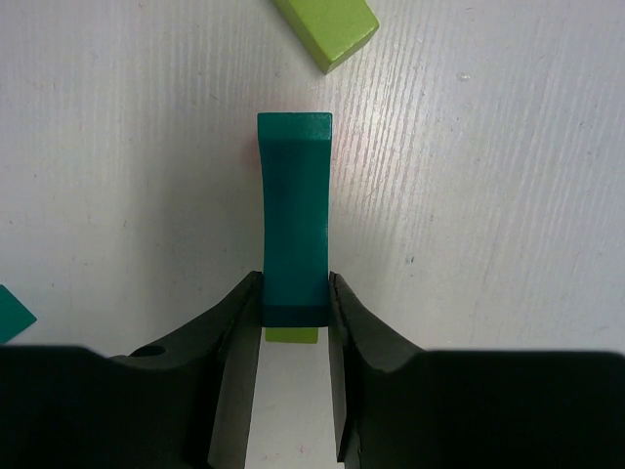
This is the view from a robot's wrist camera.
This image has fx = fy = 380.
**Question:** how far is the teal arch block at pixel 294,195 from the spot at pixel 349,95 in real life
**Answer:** approximately 0.067 m

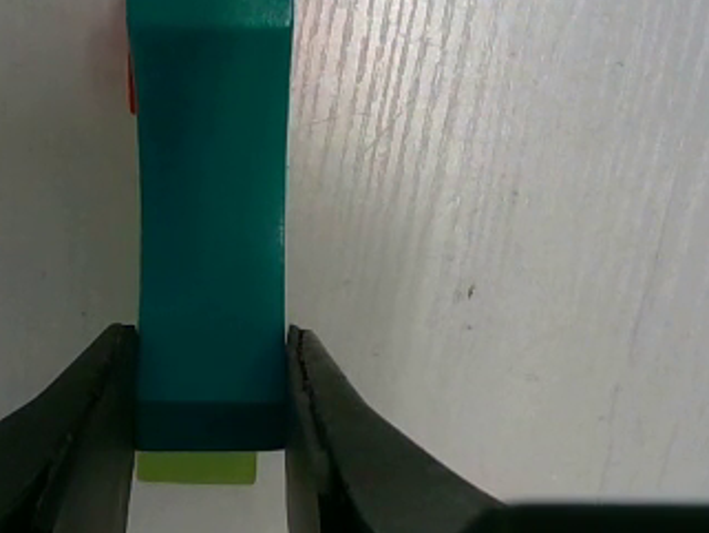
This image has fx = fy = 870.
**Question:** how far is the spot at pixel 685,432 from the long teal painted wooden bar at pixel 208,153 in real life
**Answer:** approximately 0.143 m

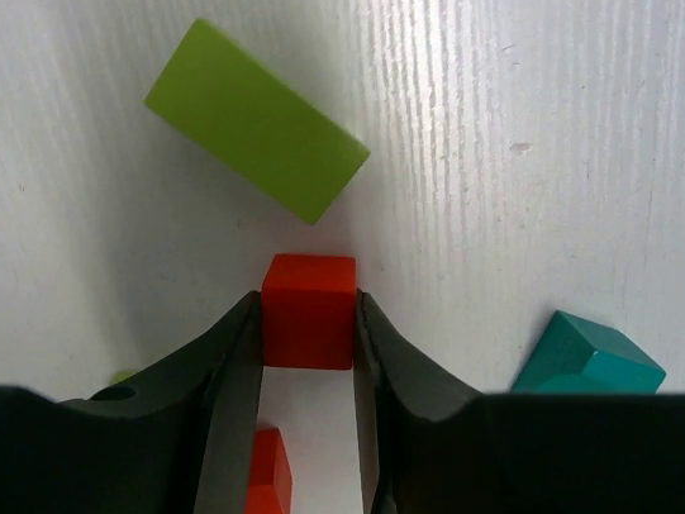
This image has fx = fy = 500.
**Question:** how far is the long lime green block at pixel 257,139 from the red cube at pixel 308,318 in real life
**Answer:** approximately 0.048 m

